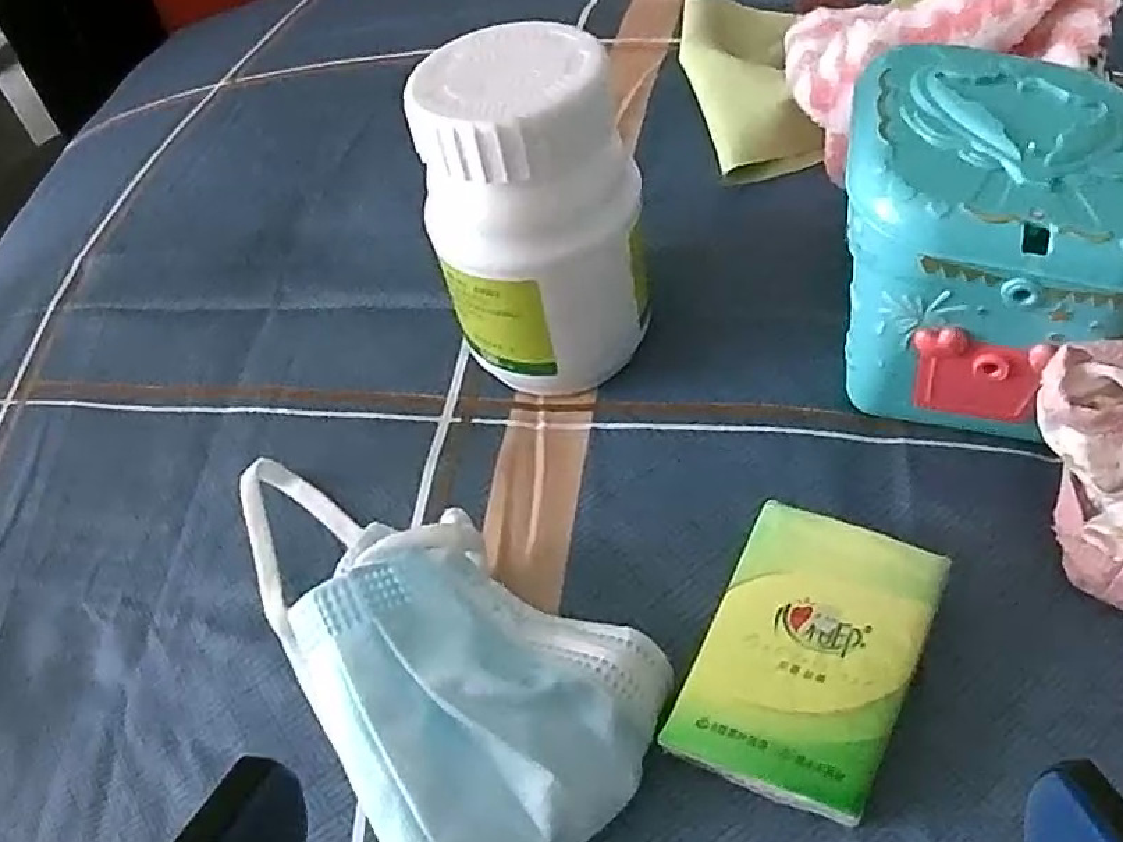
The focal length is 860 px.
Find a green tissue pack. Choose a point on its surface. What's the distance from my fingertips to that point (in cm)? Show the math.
Where the fingertips would meet: at (658, 745), depth ≈ 13.1 cm
Green tissue pack: at (805, 660), depth ≈ 18.1 cm
Ahead = object depth − fingertip depth = 18.1 − 13.1 = 5.0 cm
Right of the fingertips ≈ 3.2 cm
Down from the fingertips ≈ -0.5 cm
Distance = √(ahead² + right² + down²) = √(5.0² + 3.2² + (-0.5)²) = 6.0 cm
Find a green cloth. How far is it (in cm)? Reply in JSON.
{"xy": [735, 89], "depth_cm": 28.8}
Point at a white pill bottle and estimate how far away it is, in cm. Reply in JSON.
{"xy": [526, 208], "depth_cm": 19.4}
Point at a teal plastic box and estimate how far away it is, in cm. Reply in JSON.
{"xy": [999, 235], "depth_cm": 16.4}
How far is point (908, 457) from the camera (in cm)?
23.1
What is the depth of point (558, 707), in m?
0.181
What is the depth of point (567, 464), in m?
0.242
